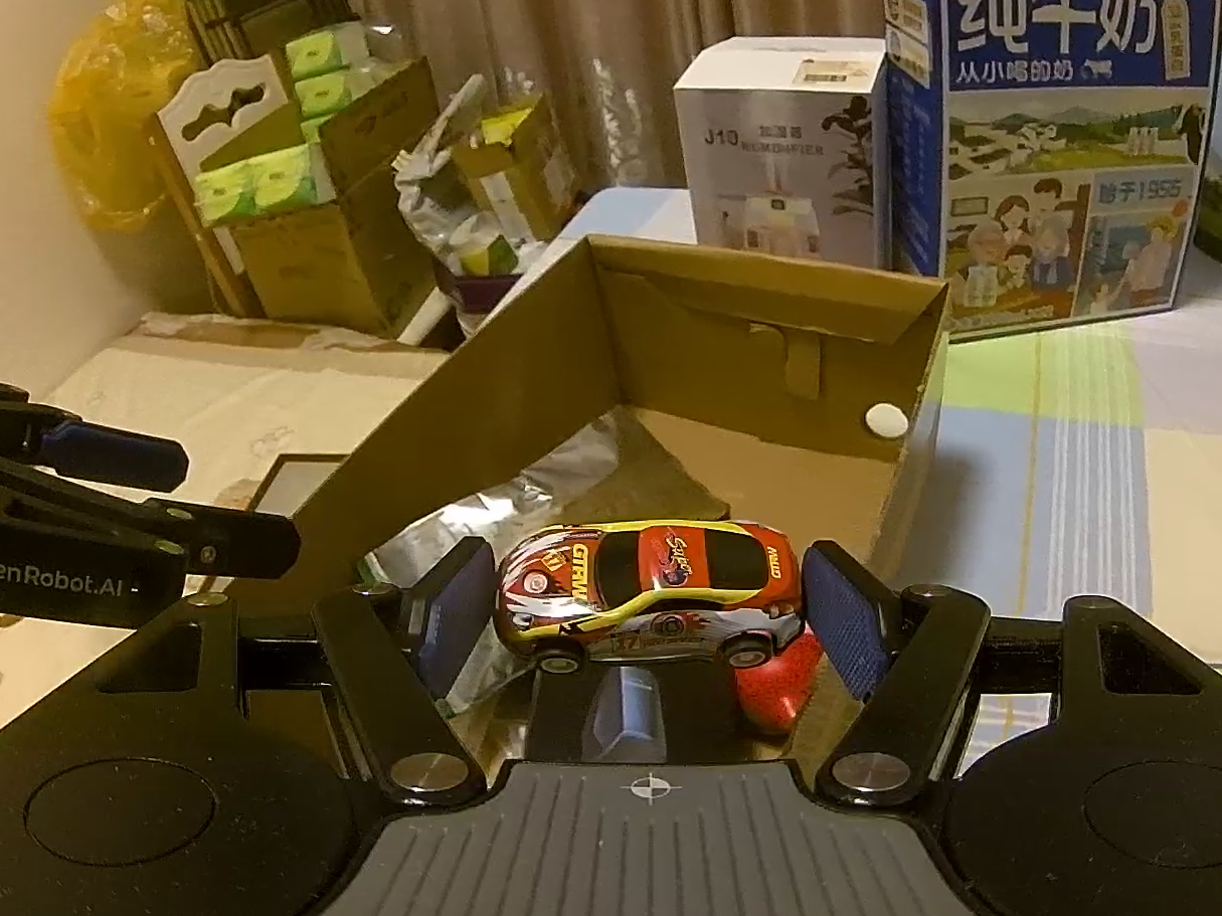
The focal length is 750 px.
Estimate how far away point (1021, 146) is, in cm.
40.9
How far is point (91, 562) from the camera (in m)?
0.110
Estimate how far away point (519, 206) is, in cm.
113.2
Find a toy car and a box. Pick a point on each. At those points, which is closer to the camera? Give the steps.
Toy car: pixel (637, 593), depth ≈ 12.6 cm
Box: pixel (1055, 62), depth ≈ 37.4 cm
Comparison: 12.6 < 37.4
Closer to the camera: toy car
